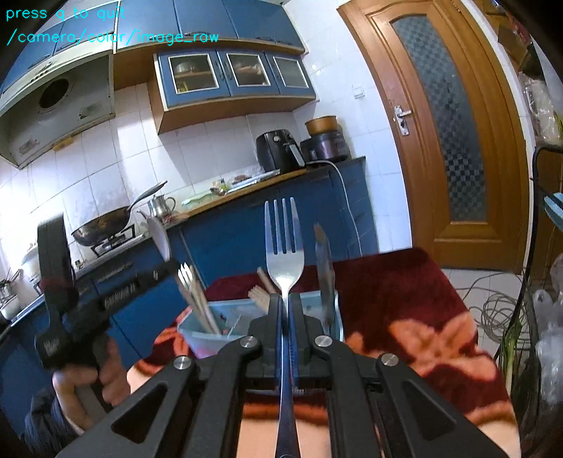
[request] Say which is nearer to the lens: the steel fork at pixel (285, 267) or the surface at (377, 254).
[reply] The steel fork at pixel (285, 267), by the look of it.
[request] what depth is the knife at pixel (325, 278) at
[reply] Roughly 20.5cm.
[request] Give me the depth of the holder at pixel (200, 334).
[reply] 21.3cm from the camera.
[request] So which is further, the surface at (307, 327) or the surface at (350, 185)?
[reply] The surface at (350, 185).
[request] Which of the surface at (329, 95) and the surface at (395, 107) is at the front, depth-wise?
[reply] The surface at (395, 107) sits closer.
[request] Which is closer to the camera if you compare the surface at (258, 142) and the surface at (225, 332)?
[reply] The surface at (225, 332), it seems.
